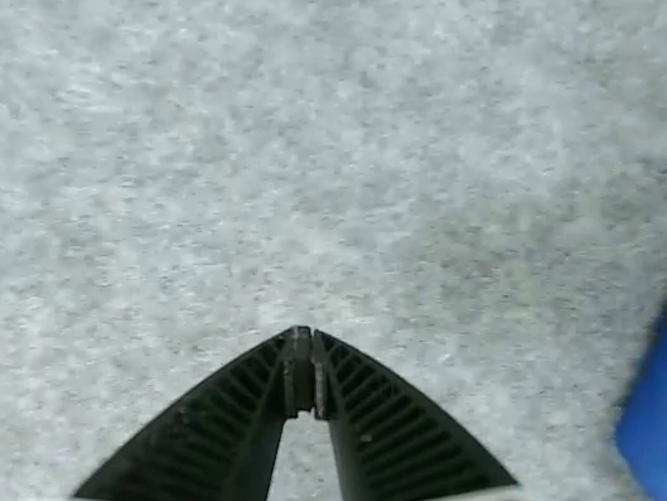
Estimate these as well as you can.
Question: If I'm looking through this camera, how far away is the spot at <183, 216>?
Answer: 17.9 centimetres

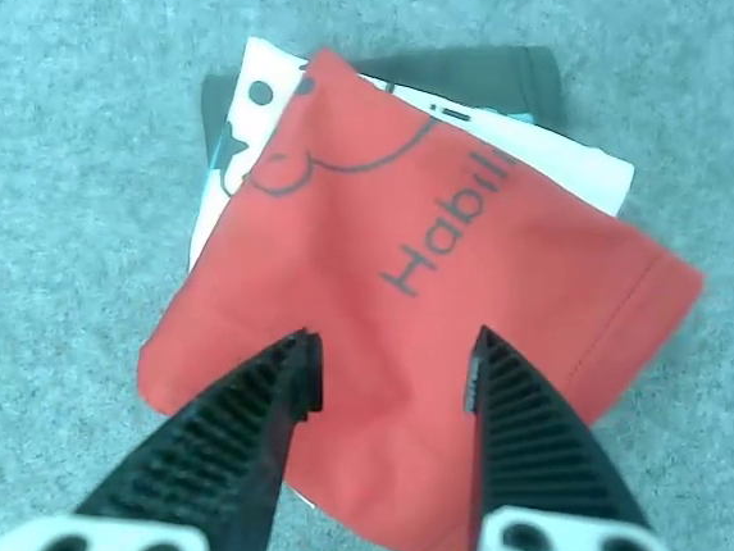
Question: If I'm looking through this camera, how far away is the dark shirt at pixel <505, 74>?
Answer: 27.6 centimetres

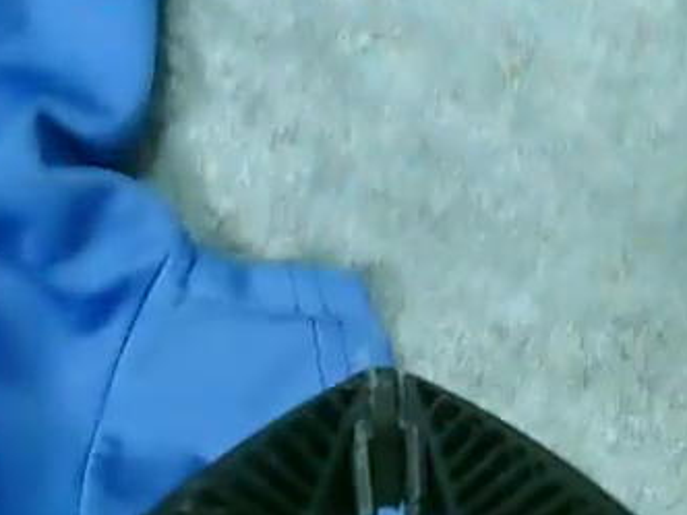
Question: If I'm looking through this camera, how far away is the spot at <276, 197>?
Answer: 23.0 centimetres

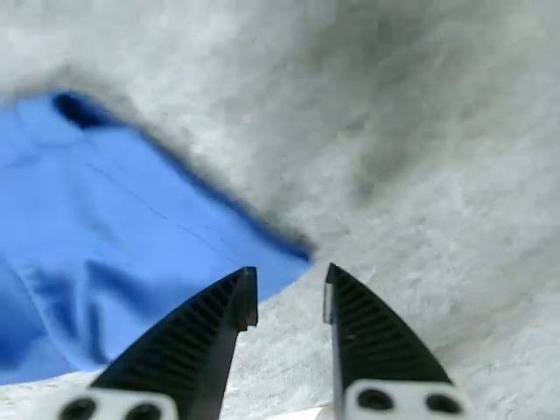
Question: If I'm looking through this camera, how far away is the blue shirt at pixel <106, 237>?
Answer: 13.4 centimetres

